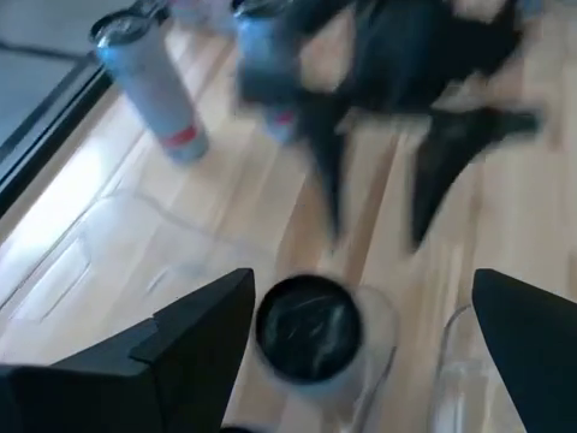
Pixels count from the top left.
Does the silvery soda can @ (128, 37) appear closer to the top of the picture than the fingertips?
yes
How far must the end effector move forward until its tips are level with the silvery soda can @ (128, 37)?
about 27.2 cm
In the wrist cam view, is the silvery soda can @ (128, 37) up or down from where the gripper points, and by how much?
up: 9.0 cm
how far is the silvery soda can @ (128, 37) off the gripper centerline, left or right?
left: 19.1 cm
